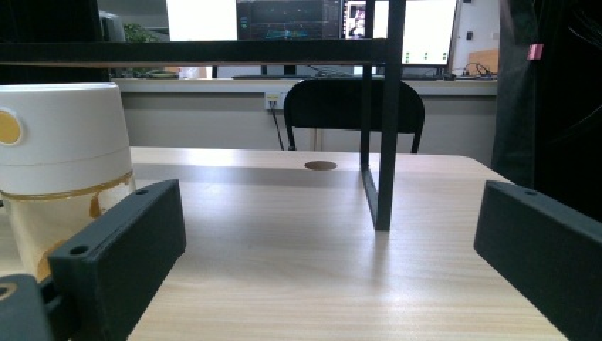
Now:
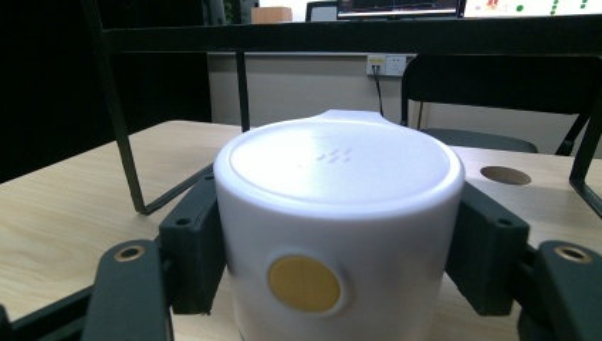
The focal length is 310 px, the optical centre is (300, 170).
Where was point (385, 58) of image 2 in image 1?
[280, 95]
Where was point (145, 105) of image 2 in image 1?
hidden
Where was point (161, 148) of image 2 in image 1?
hidden
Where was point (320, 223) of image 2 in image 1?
[95, 96]
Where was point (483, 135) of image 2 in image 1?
hidden
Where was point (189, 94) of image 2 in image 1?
hidden
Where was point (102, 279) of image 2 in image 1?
on the gripper
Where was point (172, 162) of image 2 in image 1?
hidden
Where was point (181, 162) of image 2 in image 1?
hidden
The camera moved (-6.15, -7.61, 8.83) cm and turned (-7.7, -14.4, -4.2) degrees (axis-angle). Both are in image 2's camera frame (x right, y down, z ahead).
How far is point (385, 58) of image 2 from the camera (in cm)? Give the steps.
Same point in image 1: (280, 95)
Lens distortion: small
With the camera's turn undone = (280, 95) rotated by (7.7, 14.4, 4.2) degrees = (367, 49)
Parallax in x = 367 - 385 = -18 px
Pixels from centre = 367 - 300 = 67 px
Depth = (focal length × move right - pixels from centre × move ahead) / parallax = (310 × (-6.15) - 67 × 8.83) / (-18) = (-1906.5 - 591.61) / (-18) = -2498.11 / (-18) = 138.8 cm
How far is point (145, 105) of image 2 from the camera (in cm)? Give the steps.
Same point in image 1: hidden, so can't triangulate
Depth by eye ≈ 136.6 cm
